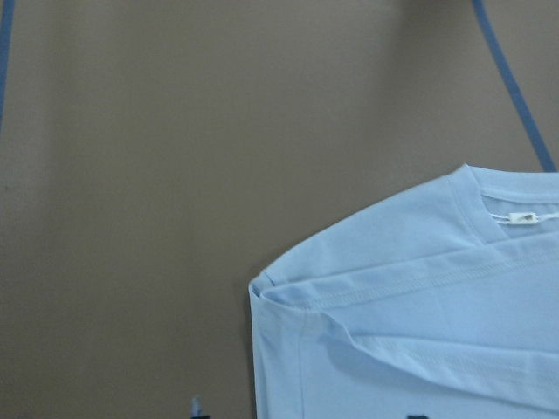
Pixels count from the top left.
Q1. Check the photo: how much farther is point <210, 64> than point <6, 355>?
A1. Approximately 86 millimeters.

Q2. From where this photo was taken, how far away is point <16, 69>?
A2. Approximately 319 millimeters.

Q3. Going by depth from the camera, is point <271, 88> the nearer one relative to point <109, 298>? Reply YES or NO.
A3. NO.

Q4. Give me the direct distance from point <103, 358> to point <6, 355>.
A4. Approximately 58 millimeters.

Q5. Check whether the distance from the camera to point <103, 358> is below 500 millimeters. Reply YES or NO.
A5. YES.

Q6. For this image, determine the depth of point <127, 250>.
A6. Approximately 267 millimeters.

